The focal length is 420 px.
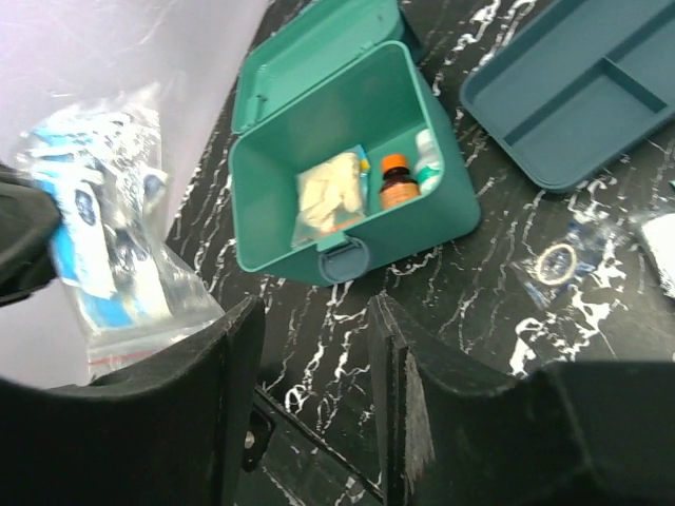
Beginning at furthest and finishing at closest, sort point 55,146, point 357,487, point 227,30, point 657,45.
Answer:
point 227,30 → point 357,487 → point 657,45 → point 55,146

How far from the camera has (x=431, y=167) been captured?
1.298 ft

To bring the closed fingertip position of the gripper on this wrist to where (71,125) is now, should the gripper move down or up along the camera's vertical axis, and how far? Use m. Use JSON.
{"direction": "up", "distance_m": 0.069}

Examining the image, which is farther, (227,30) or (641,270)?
(227,30)

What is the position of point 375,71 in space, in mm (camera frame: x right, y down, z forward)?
(35, -174, 387)

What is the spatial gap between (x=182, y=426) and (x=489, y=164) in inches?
16.00

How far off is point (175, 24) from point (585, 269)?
64.7 centimetres

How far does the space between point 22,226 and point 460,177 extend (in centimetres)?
30.7

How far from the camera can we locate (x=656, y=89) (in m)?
0.344

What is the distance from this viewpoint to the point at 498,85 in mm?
425

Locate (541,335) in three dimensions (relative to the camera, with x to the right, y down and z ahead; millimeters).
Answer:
(175, 68, 354)

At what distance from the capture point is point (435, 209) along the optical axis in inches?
13.31

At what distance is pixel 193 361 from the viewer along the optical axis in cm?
8.4

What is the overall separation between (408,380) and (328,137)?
414 mm

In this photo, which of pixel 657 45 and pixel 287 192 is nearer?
pixel 657 45

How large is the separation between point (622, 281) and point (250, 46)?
0.642 metres

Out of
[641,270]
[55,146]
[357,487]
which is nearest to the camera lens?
[55,146]

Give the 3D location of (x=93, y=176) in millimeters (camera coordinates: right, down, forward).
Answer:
(-95, -31, 160)

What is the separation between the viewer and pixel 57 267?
0.181 metres

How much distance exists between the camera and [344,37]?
473 millimetres

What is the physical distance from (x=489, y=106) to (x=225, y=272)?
1.328ft

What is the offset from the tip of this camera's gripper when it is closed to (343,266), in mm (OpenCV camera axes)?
(12, -9, 207)

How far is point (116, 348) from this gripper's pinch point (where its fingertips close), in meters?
0.103

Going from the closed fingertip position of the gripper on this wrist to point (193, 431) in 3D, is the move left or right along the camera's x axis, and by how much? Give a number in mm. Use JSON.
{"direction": "left", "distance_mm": 18}

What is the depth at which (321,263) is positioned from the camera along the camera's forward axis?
14.30 inches

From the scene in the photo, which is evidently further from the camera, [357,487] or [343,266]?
[357,487]

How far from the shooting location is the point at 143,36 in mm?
601
